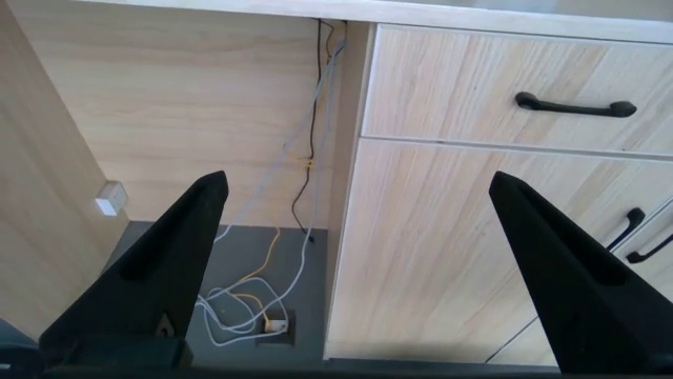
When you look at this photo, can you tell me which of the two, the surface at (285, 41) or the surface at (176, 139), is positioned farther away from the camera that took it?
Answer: I'd go with the surface at (176, 139).
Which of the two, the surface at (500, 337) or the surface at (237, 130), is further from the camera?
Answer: The surface at (237, 130) is further.
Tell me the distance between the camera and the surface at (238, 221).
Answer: The camera is 136.9 centimetres from the surface at (238, 221).
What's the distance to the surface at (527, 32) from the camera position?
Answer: About 32.2 centimetres.
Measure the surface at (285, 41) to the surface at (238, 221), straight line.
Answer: Somewhere around 73.1 centimetres.
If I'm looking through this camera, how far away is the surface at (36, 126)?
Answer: About 92.2 centimetres from the camera.
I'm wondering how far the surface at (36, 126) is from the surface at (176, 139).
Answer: Somewhere around 32.7 centimetres.
